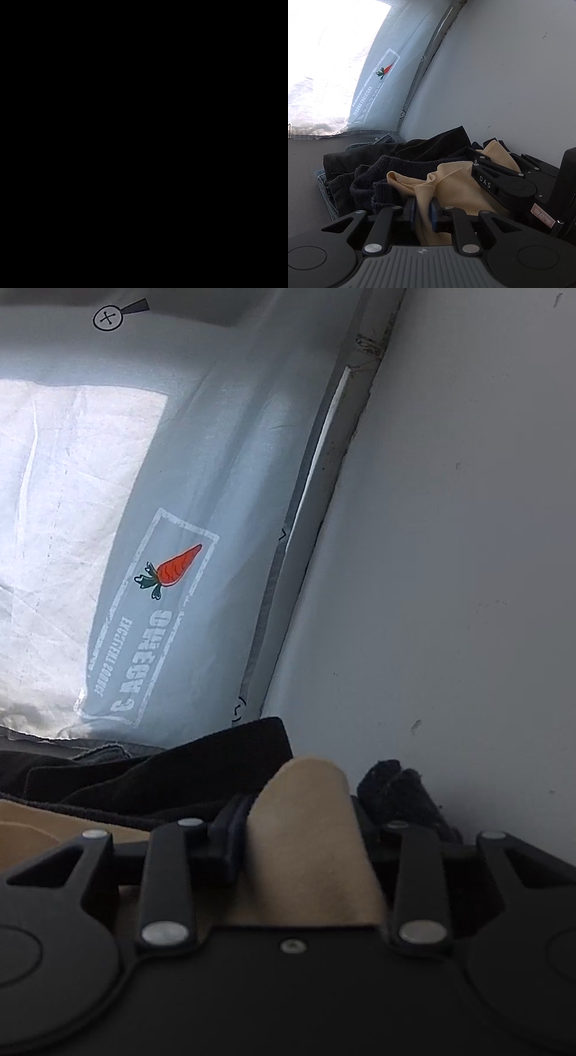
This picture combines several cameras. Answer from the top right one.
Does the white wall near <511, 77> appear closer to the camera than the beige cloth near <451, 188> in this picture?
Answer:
no
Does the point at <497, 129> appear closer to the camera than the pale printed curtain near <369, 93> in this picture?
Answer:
yes
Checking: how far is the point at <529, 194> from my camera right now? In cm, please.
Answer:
I'd estimate 13.9 centimeters.
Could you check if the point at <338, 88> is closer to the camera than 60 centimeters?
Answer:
yes
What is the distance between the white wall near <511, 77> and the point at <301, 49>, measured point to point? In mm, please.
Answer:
Somewhere around 432 millimeters.
